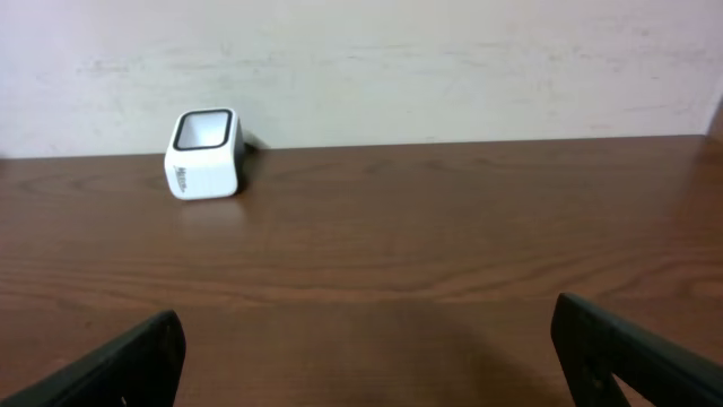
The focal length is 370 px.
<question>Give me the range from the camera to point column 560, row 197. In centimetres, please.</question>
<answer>Somewhere near 44.8 cm.</answer>
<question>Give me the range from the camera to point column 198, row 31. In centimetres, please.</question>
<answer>Somewhere near 52.3 cm.</answer>
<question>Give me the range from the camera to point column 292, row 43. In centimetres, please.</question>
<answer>Somewhere near 52.9 cm.</answer>
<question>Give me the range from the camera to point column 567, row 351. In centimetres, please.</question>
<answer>Somewhere near 8.5 cm.</answer>
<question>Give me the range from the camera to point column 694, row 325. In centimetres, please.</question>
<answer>Somewhere near 28.2 cm.</answer>
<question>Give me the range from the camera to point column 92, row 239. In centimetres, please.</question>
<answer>Somewhere near 41.8 cm.</answer>
